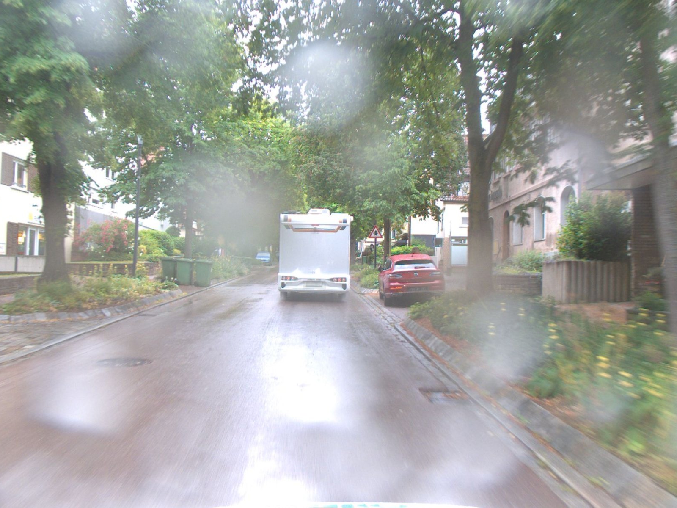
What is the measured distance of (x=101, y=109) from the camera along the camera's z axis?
64.0ft

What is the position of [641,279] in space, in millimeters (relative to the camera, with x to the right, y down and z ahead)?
(8376, 662, 19162)

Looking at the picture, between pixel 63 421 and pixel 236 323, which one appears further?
pixel 236 323

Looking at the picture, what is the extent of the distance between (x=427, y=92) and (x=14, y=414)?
12387 millimetres

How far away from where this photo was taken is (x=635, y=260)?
19.3 metres

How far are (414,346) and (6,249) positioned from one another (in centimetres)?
2462

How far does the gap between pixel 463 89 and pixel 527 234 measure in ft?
61.6

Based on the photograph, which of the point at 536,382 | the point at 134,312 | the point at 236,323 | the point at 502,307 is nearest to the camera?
the point at 536,382

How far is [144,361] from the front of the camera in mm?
9486

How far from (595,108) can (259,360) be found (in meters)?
6.87

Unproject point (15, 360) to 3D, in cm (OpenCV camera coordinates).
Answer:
(-455, 143, 952)

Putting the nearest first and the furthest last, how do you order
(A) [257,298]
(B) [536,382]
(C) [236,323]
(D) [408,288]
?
(B) [536,382] < (C) [236,323] < (D) [408,288] < (A) [257,298]

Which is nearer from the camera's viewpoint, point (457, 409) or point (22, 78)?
point (457, 409)

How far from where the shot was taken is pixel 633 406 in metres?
5.11

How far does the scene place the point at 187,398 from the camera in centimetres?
708

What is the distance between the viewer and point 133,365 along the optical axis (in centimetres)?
921

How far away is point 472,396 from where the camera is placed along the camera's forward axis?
787cm

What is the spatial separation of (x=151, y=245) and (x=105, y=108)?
2241 cm

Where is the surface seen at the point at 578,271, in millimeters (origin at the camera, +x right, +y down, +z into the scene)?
(6630, 457, 19061)

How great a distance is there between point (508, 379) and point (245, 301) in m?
13.6

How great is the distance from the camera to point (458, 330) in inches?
431

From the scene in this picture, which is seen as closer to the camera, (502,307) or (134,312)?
(502,307)

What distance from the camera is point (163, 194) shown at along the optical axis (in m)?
30.7
